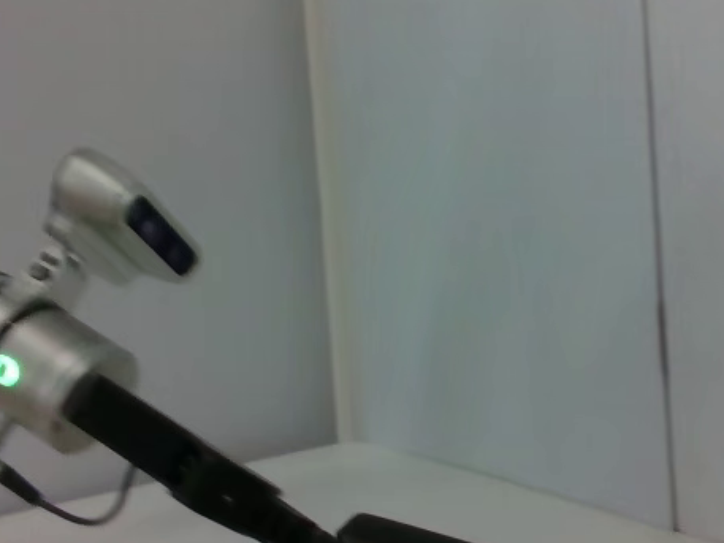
more remote of pixel x=240, y=89 and pixel x=663, y=436 - pixel x=240, y=89
farther item, pixel x=450, y=133 vs pixel x=200, y=456 - pixel x=450, y=133
pixel x=423, y=337 range from camera - 85.8 centimeters
